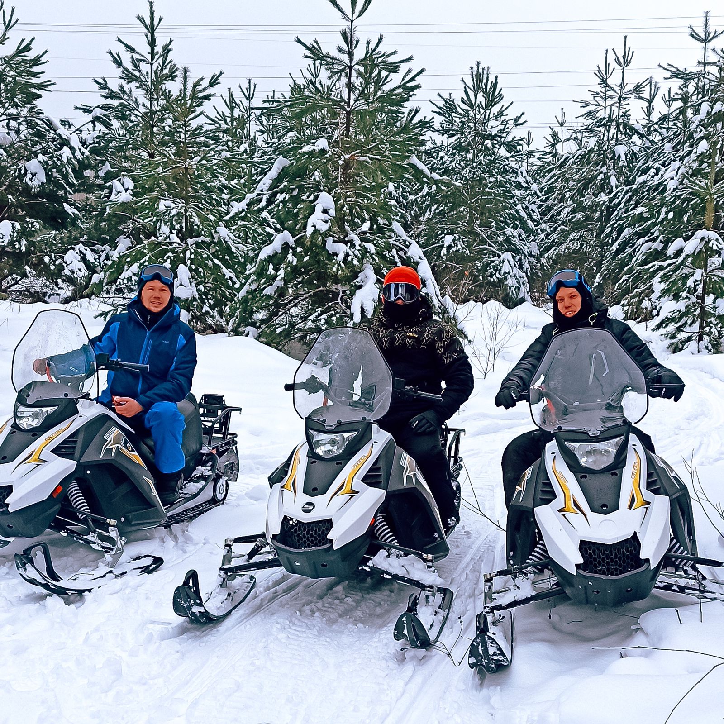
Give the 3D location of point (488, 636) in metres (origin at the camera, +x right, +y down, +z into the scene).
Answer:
(0.54, 1.16, 2.76)

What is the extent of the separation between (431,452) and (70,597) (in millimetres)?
2086

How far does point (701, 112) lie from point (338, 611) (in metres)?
15.6

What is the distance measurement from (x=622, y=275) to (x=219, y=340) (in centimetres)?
1076

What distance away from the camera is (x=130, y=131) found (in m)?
16.2

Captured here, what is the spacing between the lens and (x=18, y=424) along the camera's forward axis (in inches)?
149

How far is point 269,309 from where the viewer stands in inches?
438

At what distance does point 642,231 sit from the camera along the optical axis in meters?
17.2

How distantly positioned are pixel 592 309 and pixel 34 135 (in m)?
14.7

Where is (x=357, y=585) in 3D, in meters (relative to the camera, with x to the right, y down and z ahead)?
(-0.03, 1.28, 3.73)

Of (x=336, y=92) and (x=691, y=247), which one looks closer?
(x=336, y=92)

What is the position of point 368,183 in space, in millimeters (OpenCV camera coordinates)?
(110, -2984, 10891)

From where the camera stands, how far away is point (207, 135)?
15.4 metres

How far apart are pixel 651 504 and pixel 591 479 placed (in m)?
0.27

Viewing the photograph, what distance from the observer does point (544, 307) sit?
27438mm

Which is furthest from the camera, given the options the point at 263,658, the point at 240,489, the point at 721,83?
the point at 721,83

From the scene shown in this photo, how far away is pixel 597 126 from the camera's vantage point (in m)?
22.2

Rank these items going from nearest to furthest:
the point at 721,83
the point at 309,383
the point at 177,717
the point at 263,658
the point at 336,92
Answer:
1. the point at 177,717
2. the point at 263,658
3. the point at 309,383
4. the point at 336,92
5. the point at 721,83

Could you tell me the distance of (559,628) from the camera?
3135mm

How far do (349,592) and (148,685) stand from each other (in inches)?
50.7

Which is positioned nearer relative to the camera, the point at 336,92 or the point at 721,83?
the point at 336,92

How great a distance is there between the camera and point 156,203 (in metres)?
11.8
